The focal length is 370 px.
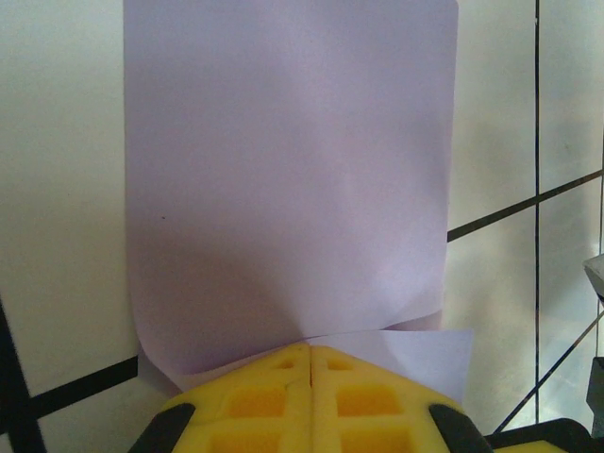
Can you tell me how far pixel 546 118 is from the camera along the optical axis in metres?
0.175

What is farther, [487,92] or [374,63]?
[487,92]

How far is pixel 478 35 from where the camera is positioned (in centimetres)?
13.3

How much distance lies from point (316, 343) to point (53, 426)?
0.190ft

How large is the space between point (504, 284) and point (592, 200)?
0.387 feet

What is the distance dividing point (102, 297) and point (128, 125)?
0.101 ft

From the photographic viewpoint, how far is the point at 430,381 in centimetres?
13.2

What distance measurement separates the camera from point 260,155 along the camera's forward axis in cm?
8.3

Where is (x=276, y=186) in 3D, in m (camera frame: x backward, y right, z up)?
(-0.086, -0.006, 0.010)

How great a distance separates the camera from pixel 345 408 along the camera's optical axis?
7.2 cm

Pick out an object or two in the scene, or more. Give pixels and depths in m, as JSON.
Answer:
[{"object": "table", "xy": [57, 142], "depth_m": 0.059}]

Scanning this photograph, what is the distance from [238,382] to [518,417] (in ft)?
0.581

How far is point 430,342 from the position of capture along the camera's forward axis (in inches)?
5.07

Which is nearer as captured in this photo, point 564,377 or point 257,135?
point 257,135

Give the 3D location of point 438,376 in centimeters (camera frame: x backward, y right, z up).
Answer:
(-13.5, 5.0, -5.4)

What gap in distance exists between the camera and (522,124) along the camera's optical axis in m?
0.159

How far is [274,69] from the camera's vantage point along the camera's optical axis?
0.083m

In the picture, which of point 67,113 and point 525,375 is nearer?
point 67,113
